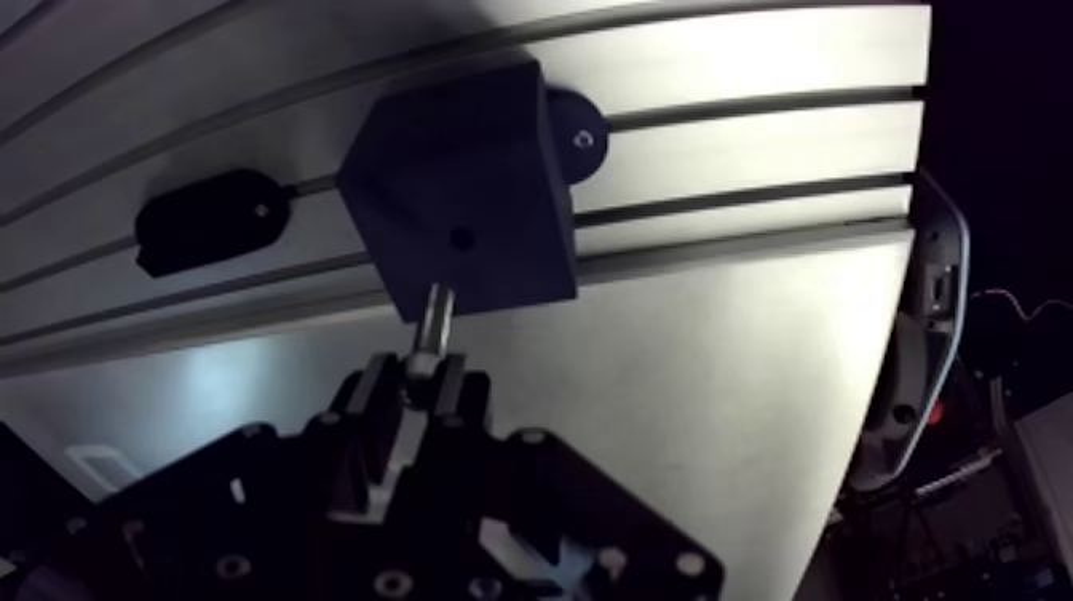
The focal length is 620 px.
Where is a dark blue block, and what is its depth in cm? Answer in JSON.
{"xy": [449, 179], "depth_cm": 20.7}
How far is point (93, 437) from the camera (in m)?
0.457
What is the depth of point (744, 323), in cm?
33.2
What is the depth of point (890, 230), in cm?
28.5
